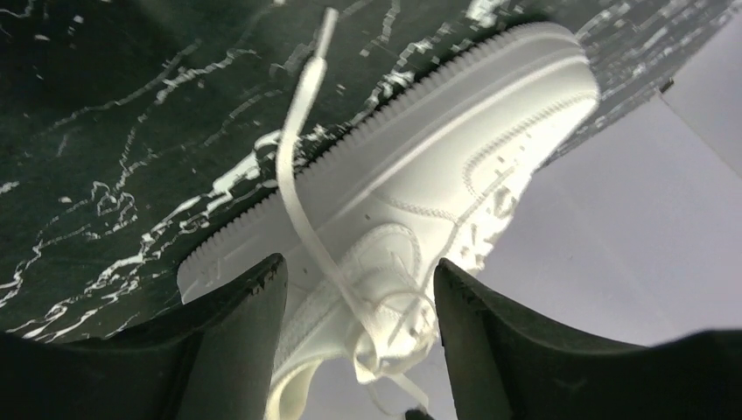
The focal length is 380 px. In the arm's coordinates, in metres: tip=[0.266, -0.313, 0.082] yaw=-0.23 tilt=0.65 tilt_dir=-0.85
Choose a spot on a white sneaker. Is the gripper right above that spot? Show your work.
White sneaker: at (402, 200)
Spot straight below the gripper: (280, 133)
Error right in the image ≈ 0.036 m
Error up in the image ≈ -0.025 m
Image right, in the arm's axes = (cos(yaw), sin(yaw)) = (cos(-0.23), sin(-0.23)) = (0.974, -0.228)
Image up, in the arm's axes = (-sin(yaw), cos(yaw)) = (0.228, 0.974)
Move = error right × image right + error up × image up = 0.036 × (0.974, -0.228) + (-0.025) × (0.228, 0.974) = (0.029, -0.033) m
Target = tip + move = (0.266, -0.313) + (0.029, -0.033) = (0.295, -0.346) m
Length of the move = √(0.029² + (-0.033)²) = 0.044 m
Lined up (within 0.02 m)? 0.044 ≥ 0.02, so no
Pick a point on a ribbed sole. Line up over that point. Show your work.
Ribbed sole: at (209, 269)
Spot straight below the gripper: (280, 133)
Error right in the image ≈ -0.068 m
Error up in the image ≈ -0.065 m
Image right, in the arm's axes = (cos(yaw), sin(yaw)) = (cos(-0.23), sin(-0.23)) = (0.974, -0.228)
Image up, in the arm's axes = (-sin(yaw), cos(yaw)) = (0.228, 0.974)
Move = error right × image right + error up × image up = -0.068 × (0.974, -0.228) + (-0.065) × (0.228, 0.974) = (-0.081, -0.048) m
Target = tip + move = (0.266, -0.313) + (-0.081, -0.048) = (0.185, -0.361) m
Length of the move = √((-0.081)² + (-0.048)²) = 0.094 m
Lined up before the move (within 0.02 m)? 0.094 ≥ 0.02, so no
